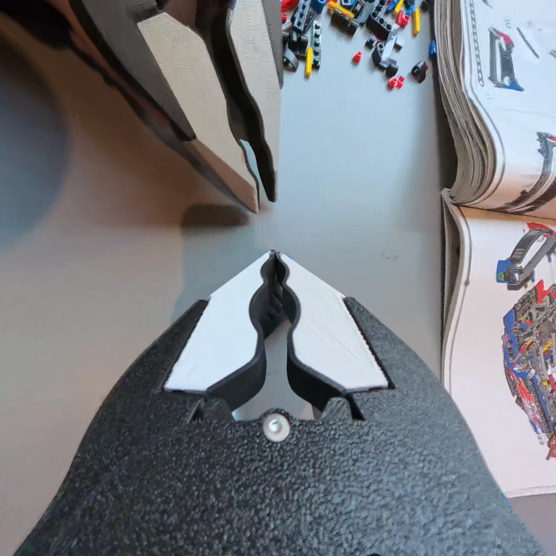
Input: Report the depth difference of the spot at <113, 85> with respect to the spot at <8, 406>. Measure in cm. Digits only.
Output: 2.6
Input: The spot at <113, 85> from the spot at <64, 300>, distance? Measure in cm. Digits only.
Output: 15.2
Input: I want the depth gap: how far behind the spot at <64, 300> is the spot at <355, 143>? Measure in cm. Digits only.
Output: 5.4
Input: Tell me the distance between the spot at <8, 406> and the spot at <51, 513>. Measure in cm. Digits only.
Output: 15.6
Input: What's the depth of the spot at <51, 513> in this frame? Measure in cm. Digits only.
Output: 4.3
Input: I want to know how far the spot at <481, 85> is from the spot at <355, 143>. Measure in cm. Digits only.
Output: 12.0
Input: Along the viewing direction, how far away is the spot at <481, 85>? Measure in cm. Digits only.
Output: 20.2
Input: Let me know the depth of the spot at <511, 477>. Measure in cm. Digits only.
Output: 20.7
